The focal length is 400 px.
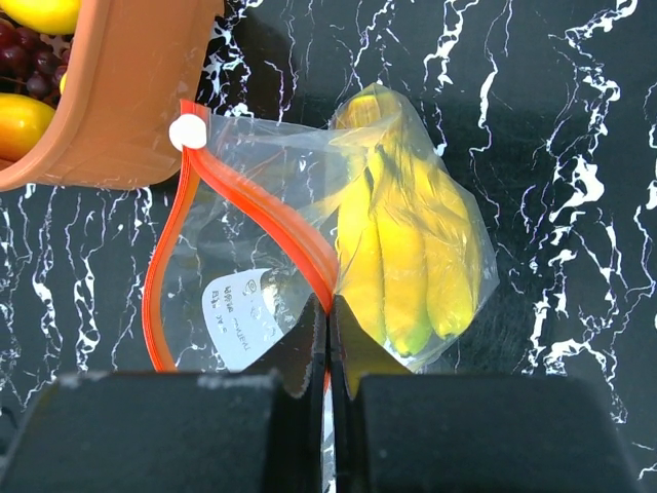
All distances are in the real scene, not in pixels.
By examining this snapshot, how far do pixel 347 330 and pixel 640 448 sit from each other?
36.3cm

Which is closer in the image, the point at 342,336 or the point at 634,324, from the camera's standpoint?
the point at 342,336

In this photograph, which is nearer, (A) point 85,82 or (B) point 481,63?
(A) point 85,82

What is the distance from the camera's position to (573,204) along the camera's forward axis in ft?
1.096

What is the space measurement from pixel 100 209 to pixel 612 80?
0.494m

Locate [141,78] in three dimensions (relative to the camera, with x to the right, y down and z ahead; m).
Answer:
(-0.139, -0.125, 0.289)

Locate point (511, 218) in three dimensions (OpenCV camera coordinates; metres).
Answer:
(0.154, -0.028, 0.344)

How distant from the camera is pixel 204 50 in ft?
1.223

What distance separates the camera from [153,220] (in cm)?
41.1

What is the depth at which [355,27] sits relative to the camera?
0.365m

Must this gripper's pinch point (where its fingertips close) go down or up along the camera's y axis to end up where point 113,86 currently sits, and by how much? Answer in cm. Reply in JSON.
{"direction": "up", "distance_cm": 12.7}

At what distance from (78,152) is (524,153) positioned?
339mm

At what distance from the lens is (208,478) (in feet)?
0.097

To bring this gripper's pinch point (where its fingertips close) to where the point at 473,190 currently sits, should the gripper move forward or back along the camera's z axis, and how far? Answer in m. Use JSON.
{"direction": "forward", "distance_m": 0.200}

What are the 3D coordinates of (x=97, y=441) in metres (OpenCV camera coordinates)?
(-0.018, 0.015, 0.031)

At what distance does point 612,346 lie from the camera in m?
0.331

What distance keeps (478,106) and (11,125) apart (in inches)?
16.12

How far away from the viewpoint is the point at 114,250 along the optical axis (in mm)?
419

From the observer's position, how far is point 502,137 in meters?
0.344

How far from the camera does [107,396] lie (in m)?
0.033

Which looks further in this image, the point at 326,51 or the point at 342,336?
the point at 326,51

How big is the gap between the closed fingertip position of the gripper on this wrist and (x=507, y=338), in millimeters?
257

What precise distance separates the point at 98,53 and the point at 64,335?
0.325 m

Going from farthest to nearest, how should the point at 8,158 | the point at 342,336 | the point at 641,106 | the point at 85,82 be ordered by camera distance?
the point at 8,158 > the point at 641,106 > the point at 85,82 > the point at 342,336

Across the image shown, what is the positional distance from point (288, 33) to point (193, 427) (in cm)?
41.1

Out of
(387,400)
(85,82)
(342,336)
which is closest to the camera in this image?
(387,400)

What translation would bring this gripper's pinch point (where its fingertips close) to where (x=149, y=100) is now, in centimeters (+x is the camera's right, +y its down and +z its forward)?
(-13.9, -13.5, 15.7)
